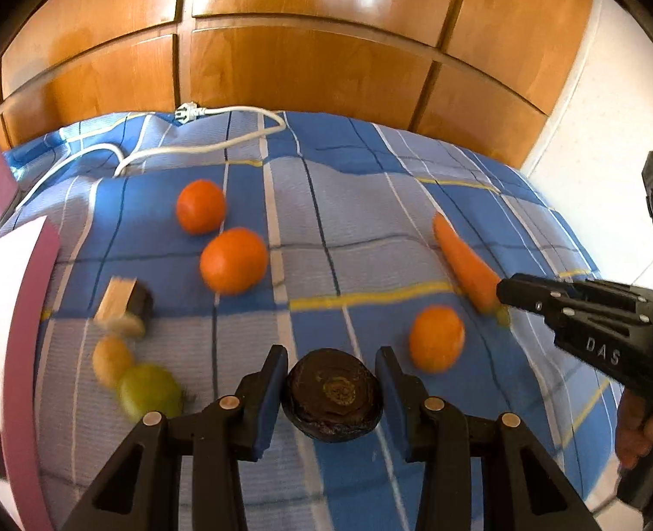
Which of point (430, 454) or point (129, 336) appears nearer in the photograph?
point (430, 454)

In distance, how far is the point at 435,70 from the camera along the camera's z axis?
0.329 m

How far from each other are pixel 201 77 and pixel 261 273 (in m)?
0.330

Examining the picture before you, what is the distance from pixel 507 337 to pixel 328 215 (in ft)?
0.578

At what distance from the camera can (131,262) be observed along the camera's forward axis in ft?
0.497

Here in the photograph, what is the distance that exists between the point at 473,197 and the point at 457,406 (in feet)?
0.869

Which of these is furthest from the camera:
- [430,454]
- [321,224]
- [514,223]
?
[514,223]

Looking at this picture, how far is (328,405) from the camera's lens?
0.298 feet

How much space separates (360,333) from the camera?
0.152 m

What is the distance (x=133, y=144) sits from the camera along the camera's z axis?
0.814 feet

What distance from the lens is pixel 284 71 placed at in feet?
0.992

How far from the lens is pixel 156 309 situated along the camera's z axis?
0.136 meters

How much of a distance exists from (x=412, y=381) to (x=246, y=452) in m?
0.062

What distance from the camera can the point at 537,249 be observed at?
267mm

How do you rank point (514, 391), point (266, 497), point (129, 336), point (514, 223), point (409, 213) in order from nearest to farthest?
point (266, 497) → point (129, 336) → point (514, 391) → point (409, 213) → point (514, 223)

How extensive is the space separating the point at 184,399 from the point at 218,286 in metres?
0.065

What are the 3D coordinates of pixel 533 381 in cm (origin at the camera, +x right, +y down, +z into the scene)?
(15.6, 8.4, 13.8)

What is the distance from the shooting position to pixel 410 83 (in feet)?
1.139

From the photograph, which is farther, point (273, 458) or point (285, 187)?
point (285, 187)

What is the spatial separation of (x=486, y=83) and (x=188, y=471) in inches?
24.97

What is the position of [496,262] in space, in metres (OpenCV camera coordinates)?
(0.168, -0.006, 0.223)

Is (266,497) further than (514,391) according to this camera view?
No

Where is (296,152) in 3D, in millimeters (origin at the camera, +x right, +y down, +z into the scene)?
(-31, -117, 256)
